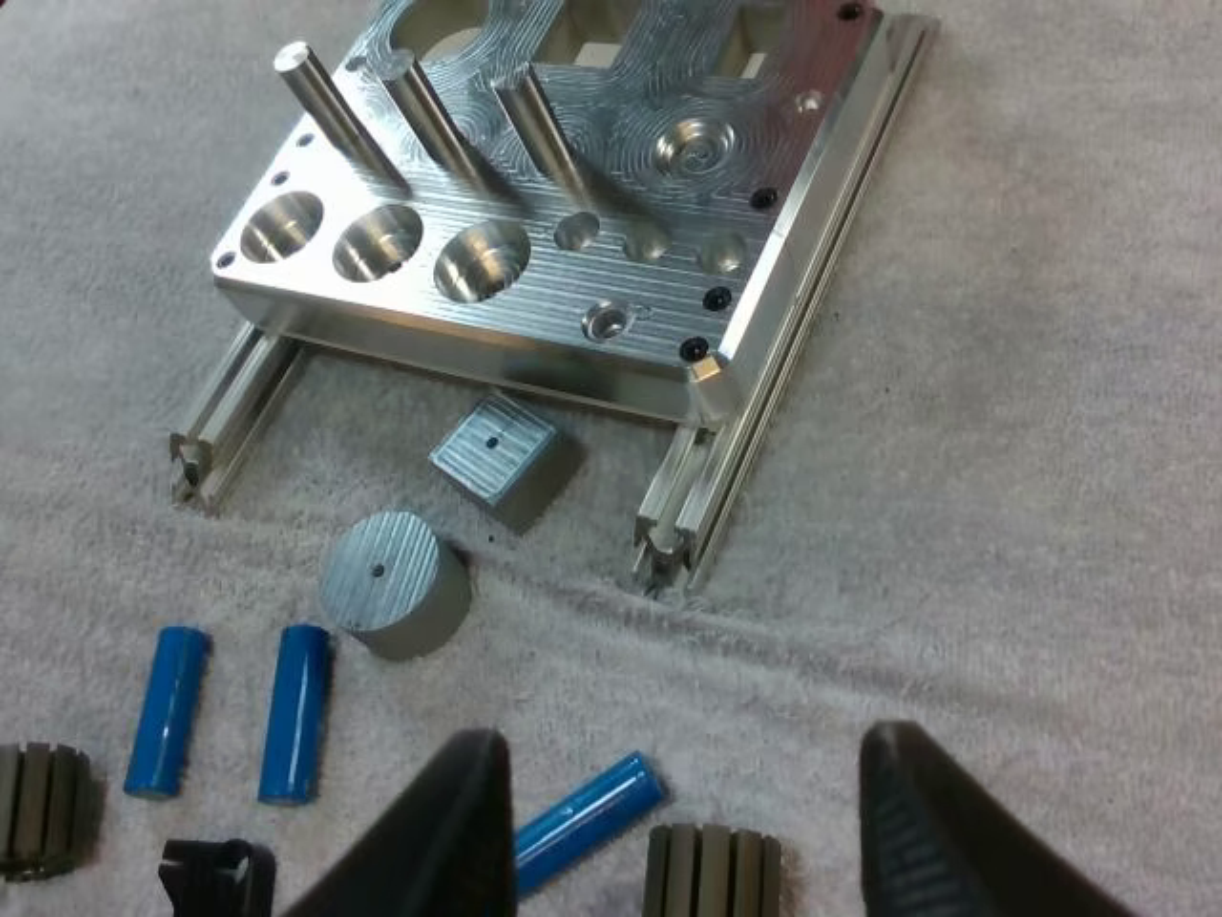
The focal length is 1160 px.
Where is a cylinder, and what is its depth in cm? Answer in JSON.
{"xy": [180, 660], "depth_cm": 45.9}
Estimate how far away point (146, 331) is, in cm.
58.4
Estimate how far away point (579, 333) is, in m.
0.419
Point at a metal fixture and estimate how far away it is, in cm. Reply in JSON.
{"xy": [638, 268], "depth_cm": 42.8}
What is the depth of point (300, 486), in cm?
50.2
